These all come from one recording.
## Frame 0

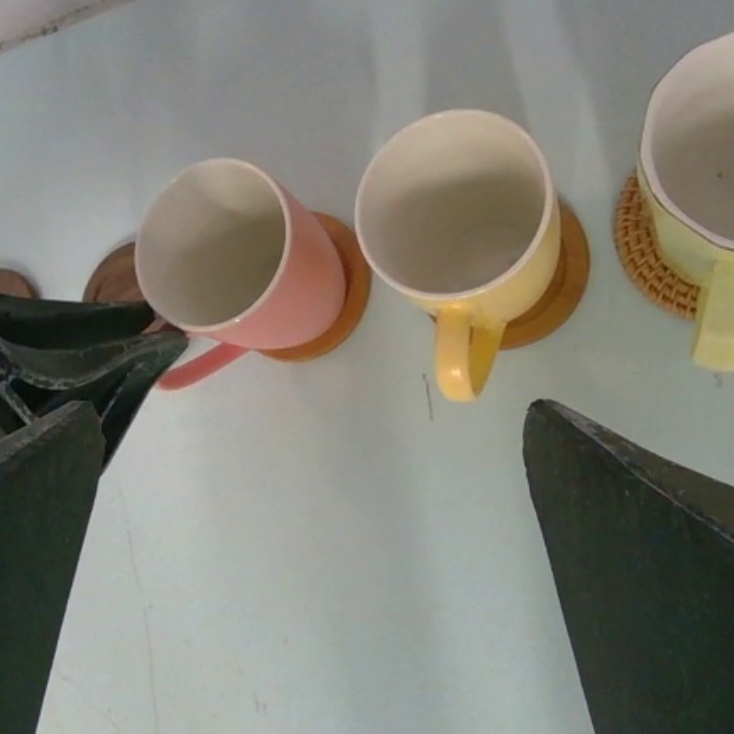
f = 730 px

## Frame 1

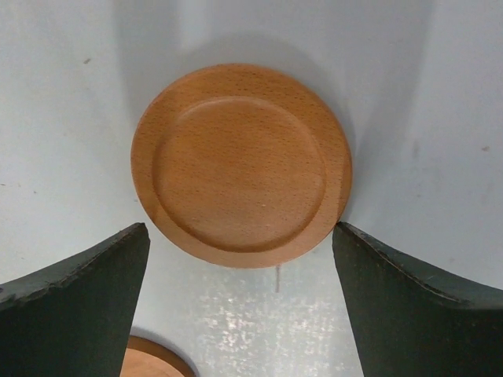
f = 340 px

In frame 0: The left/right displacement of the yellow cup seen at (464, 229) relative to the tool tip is 77 mm right.
